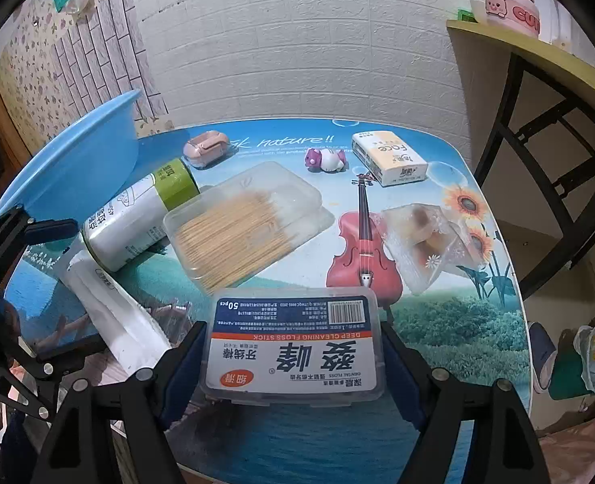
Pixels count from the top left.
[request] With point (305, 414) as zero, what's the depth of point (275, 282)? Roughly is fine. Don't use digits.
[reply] Five centimetres.
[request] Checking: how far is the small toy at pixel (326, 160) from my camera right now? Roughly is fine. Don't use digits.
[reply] Twenty centimetres.
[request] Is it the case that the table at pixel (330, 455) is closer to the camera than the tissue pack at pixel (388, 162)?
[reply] Yes.
